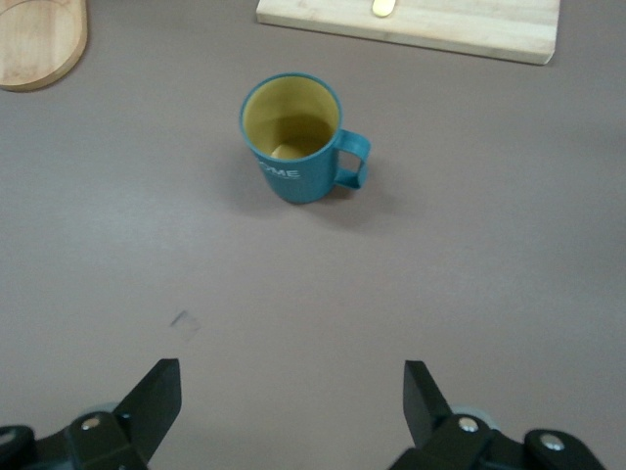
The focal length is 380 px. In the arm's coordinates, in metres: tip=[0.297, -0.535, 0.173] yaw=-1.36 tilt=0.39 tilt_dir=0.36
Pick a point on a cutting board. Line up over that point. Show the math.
Cutting board: pixel (510, 29)
Going straight down, the gripper lands at: (318, 369)
Offset right in the picture ~ 0.215 m
Offset up in the picture ~ 0.342 m
Picture right, in the arm's axes = (cos(yaw), sin(yaw)) = (cos(-1.36), sin(-1.36)) = (0.209, -0.978)
Picture up, in the arm's axes = (-sin(yaw), cos(yaw)) = (0.978, 0.209)
Move = offset right * picture right + offset up * picture up = 0.215 * (0.209, -0.978) + 0.342 * (0.978, 0.209) = (0.379, -0.139) m
New position = tip + move = (0.297, -0.535) + (0.379, -0.139) = (0.676, -0.674) m
Distance to move = sqrt(0.379**2 + (-0.139)**2) = 0.404 m
Already lined up (within 0.02 m)? 0.404 >= 0.02, so no
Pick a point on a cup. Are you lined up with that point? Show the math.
Cup: pixel (290, 117)
Going straight down, the gripper lands at: (318, 369)
Offset right in the picture ~ -0.019 m
Offset up in the picture ~ 0.229 m
Picture right, in the arm's axes = (cos(yaw), sin(yaw)) = (cos(-1.36), sin(-1.36)) = (0.209, -0.978)
Picture up, in the arm's axes = (-sin(yaw), cos(yaw)) = (0.978, 0.209)
Move = offset right * picture right + offset up * picture up = -0.019 * (0.209, -0.978) + 0.229 * (0.978, 0.209) = (0.220, 0.066) m
New position = tip + move = (0.297, -0.535) + (0.220, 0.066) = (0.517, -0.469) m
Distance to move = sqrt(0.220**2 + 0.066**2) = 0.230 m
Lined up (within 0.02 m)? 0.230 >= 0.02, so no
